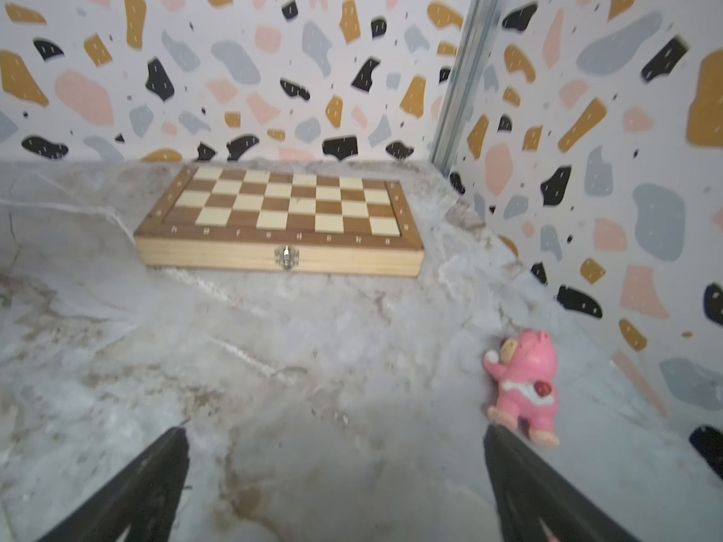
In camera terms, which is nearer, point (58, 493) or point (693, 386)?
point (58, 493)

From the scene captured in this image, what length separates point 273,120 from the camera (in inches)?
16.81

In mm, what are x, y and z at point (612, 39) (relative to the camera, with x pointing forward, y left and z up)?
(292, -224, 195)

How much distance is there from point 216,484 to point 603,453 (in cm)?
22.4

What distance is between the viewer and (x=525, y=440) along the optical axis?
0.639ft

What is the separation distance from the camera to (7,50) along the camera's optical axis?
12.05 inches

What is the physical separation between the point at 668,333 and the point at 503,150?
0.25 meters

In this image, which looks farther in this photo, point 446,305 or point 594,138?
point 594,138

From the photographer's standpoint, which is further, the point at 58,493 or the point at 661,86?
the point at 661,86

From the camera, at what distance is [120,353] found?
188 mm

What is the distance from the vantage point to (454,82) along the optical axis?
0.45 meters

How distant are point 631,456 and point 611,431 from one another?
0.046ft

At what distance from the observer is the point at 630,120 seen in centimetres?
28.3

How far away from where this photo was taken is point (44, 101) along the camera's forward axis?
341mm

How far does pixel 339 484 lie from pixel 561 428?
0.475ft

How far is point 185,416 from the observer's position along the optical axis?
0.554 ft

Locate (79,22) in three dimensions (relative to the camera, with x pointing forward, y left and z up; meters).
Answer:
(0.310, 0.314, 0.257)

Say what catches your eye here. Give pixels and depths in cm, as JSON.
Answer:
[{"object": "pink toy", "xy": [525, 385], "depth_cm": 19.2}, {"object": "chessboard", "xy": [285, 211], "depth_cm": 27.8}]
